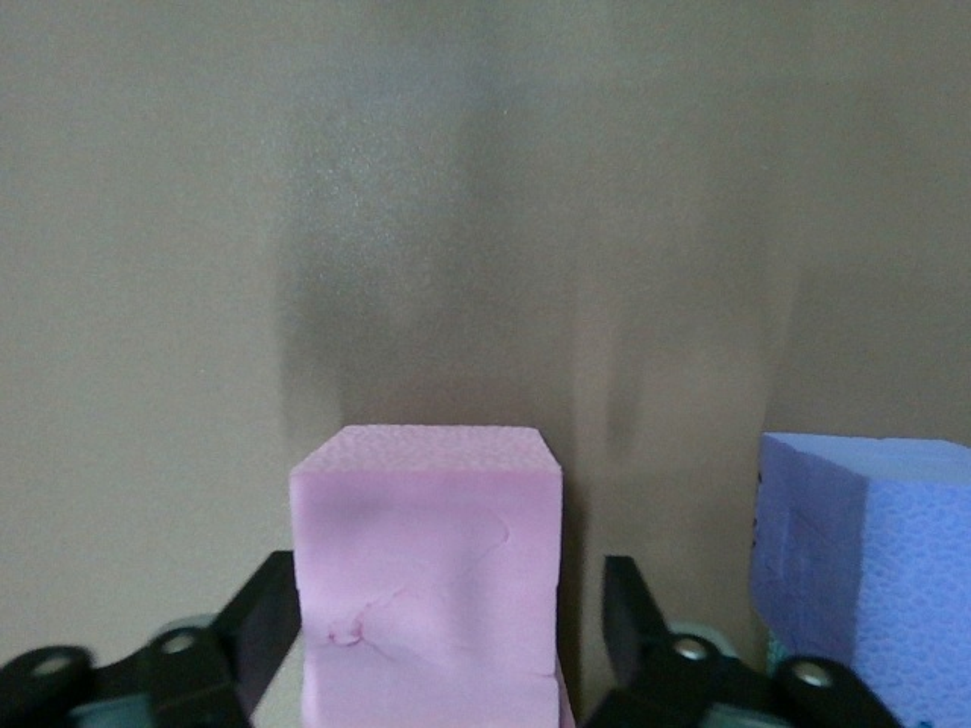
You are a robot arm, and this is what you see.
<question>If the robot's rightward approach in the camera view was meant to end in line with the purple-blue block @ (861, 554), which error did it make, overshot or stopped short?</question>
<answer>stopped short</answer>
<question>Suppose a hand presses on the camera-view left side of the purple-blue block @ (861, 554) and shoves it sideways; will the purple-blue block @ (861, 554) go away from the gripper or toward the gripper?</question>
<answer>away from the gripper</answer>
